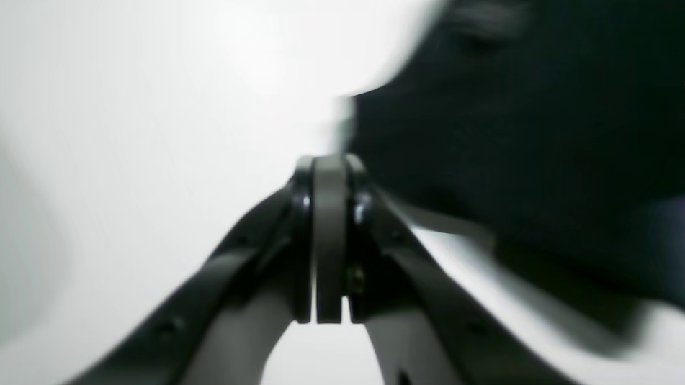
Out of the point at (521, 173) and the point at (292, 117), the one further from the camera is the point at (292, 117).
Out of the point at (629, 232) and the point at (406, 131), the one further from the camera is the point at (406, 131).
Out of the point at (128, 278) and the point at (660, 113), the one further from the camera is the point at (128, 278).
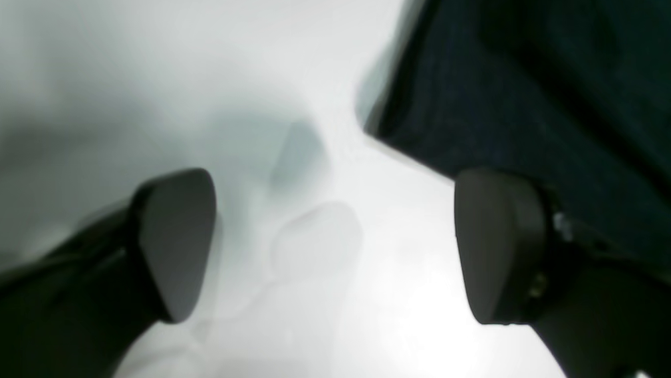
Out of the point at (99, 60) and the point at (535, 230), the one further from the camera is the point at (99, 60).
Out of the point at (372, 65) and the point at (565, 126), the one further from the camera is the point at (565, 126).
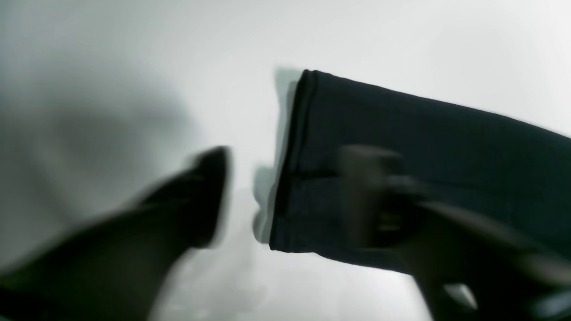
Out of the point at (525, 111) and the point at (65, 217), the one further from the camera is the point at (525, 111).
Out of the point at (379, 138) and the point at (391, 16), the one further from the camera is the point at (391, 16).
